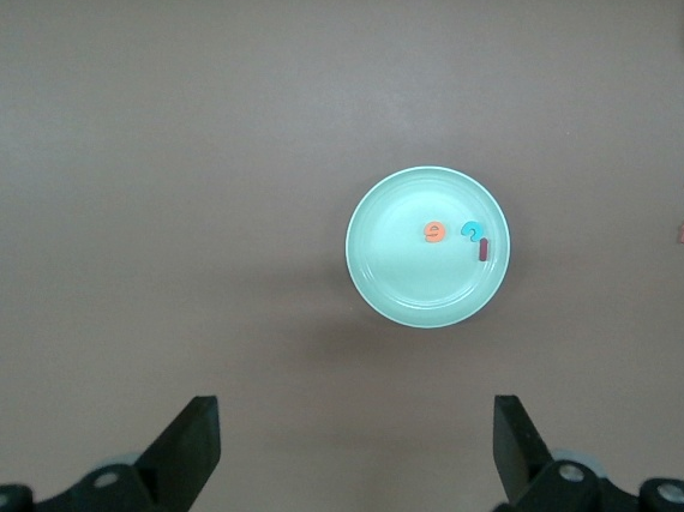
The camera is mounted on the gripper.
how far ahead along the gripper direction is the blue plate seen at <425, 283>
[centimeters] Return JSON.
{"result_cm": 41.7}
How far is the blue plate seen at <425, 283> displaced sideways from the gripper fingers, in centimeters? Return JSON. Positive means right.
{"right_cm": 5.7}
